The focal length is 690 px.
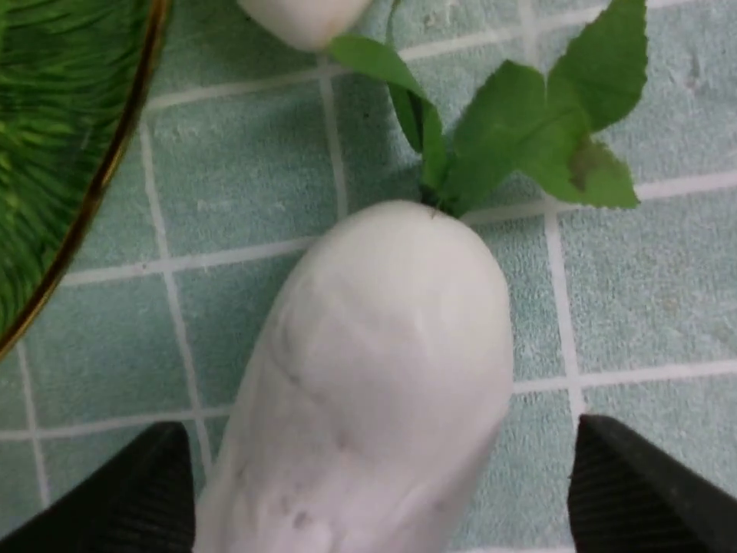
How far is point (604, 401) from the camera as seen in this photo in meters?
0.159

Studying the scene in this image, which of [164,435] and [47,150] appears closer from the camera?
[164,435]

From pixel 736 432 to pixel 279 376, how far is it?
3.99 inches

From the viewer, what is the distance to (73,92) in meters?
0.181

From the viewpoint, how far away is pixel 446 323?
0.387 feet

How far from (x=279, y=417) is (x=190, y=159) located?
8.2 cm

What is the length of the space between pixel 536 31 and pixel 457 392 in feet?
0.288

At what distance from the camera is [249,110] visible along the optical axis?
0.568 ft

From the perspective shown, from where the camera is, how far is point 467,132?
0.516ft

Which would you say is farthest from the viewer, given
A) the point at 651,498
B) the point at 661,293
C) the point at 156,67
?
the point at 156,67

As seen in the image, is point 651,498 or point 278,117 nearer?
point 651,498

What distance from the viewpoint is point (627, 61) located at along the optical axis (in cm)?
14.9

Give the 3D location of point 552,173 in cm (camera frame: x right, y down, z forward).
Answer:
(3.8, -2.1, 14.5)

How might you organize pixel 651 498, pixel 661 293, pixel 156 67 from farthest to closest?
1. pixel 156 67
2. pixel 661 293
3. pixel 651 498

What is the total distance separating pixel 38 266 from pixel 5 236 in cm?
1.3

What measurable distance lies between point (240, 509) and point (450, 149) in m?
0.090

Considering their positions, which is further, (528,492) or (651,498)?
(528,492)

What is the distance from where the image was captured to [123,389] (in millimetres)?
187

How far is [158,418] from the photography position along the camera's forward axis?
0.608 ft

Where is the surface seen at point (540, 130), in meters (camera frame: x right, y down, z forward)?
(0.037, -0.031, 0.151)

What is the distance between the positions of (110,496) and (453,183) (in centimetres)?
9.3

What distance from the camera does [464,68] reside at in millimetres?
163

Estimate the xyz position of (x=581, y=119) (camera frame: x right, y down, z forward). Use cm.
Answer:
(4.6, -3.4, 15.3)
